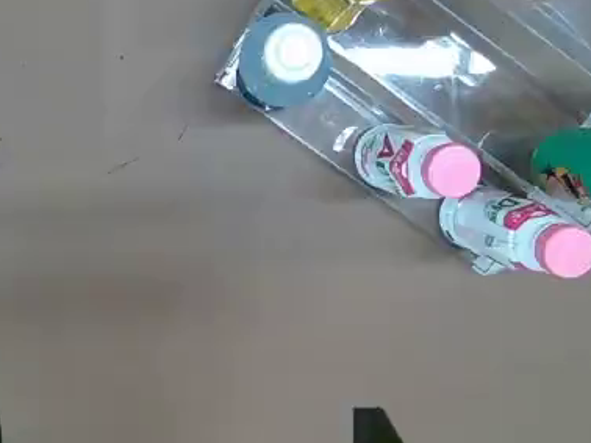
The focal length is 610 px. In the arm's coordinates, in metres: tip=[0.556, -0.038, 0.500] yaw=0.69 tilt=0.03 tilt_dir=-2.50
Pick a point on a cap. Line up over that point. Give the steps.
Cap: pixel (452, 168)
Where the gripper would land: (221, 199)
Gap right in the image ≈ 0.173 m
Gap up in the image ≈ 0.044 m
Image right, in the arm's axes = (cos(yaw), sin(yaw)) = (cos(0.69), sin(0.69)) = (0.771, 0.637)
Image up, in the arm's axes = (-sin(yaw), cos(yaw)) = (-0.637, 0.771)
Move = gap right * image right + gap up * image up = 0.173 * (0.771, 0.637) + 0.044 * (-0.637, 0.771) = (0.105, 0.144) m
Target = tip + move = (0.556, -0.038) + (0.105, 0.144) = (0.661, 0.106) m
Distance to move = sqrt(0.105^2 + 0.144^2) = 0.178 m
Lined up to begin with (within 0.02 m)? 0.178 >= 0.02, so no
